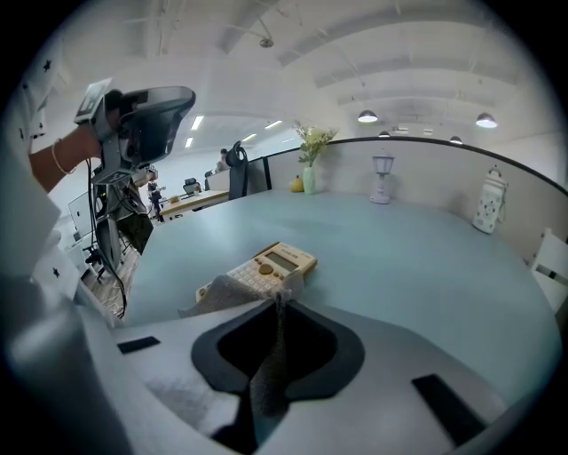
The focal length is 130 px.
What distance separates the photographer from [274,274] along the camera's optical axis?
0.153 metres

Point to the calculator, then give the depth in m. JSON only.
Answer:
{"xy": [265, 267], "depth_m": 0.163}

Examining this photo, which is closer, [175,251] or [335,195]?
[175,251]

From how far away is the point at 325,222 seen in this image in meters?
0.315

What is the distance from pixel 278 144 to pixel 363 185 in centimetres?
540.8

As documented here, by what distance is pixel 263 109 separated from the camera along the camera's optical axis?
2333 millimetres

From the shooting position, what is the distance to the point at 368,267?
0.538ft

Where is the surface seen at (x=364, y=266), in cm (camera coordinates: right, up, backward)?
(11.2, -4.9, -16.9)

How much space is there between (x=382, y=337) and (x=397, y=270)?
93 mm

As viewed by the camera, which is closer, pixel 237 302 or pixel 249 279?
pixel 237 302

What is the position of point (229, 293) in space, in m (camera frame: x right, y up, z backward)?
(-0.058, -0.065, -0.127)

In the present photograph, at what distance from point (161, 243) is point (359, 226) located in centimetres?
53.2

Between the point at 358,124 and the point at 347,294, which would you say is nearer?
the point at 347,294

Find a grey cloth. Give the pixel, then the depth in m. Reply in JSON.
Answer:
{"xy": [222, 292], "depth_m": 0.127}

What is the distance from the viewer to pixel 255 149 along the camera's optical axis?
16.734 feet

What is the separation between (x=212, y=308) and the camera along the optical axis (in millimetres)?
121

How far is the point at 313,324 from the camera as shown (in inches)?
2.75

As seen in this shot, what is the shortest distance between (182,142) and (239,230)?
5.636 m

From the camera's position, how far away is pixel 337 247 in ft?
0.717
